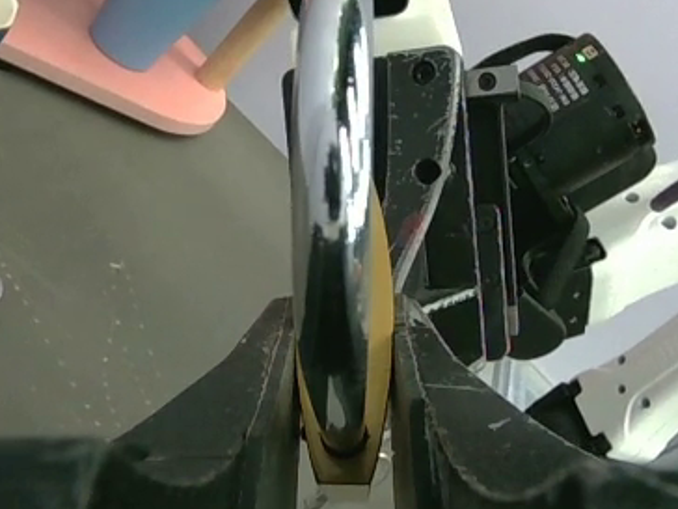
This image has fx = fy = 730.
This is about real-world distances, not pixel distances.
The direct distance between the spot at 461,420 and the spot at 652,366 works out to 46.8 centimetres.
The real-world distance between the spot at 596,51 and the spot at 649,263 is approximately 12.0 centimetres.
Looking through the camera, the spot at 461,420 is about 8.6 centimetres away.
